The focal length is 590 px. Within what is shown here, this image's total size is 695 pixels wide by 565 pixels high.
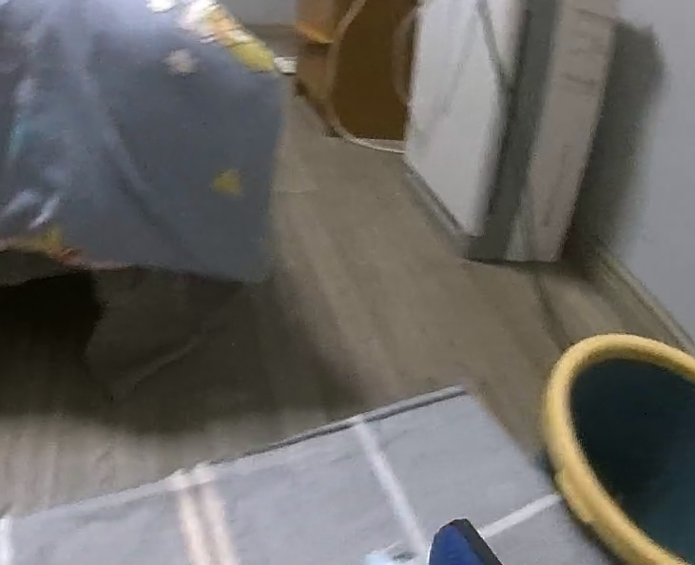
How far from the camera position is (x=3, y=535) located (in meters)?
0.279

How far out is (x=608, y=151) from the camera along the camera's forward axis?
42.40 inches

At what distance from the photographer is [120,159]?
1.839 feet

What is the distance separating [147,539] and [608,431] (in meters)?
0.442

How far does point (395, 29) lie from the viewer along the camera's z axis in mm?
1473

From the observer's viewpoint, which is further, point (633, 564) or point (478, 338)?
point (478, 338)

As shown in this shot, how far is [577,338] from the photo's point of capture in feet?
3.194

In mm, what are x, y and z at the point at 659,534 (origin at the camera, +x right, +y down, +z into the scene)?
(350, 241, 521)

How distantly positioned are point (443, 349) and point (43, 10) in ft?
2.313

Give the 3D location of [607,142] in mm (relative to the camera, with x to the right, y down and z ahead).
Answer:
(533, -290, 1078)

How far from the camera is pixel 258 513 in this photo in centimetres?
33.4

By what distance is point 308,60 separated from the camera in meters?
1.724

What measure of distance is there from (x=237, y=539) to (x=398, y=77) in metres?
1.415

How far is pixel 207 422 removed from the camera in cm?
68.7

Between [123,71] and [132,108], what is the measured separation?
4.2 cm

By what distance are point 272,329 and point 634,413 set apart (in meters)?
0.527

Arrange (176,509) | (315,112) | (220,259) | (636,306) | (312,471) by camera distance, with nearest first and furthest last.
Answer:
(176,509)
(312,471)
(220,259)
(636,306)
(315,112)

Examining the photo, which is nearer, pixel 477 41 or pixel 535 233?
pixel 477 41

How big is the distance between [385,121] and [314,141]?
8.47 inches

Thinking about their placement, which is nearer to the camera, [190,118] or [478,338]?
[190,118]

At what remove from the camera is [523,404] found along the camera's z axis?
0.808 m

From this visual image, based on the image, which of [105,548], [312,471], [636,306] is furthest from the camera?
[636,306]

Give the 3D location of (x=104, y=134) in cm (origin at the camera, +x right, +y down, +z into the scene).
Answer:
(-23.9, -15.8, 54.8)
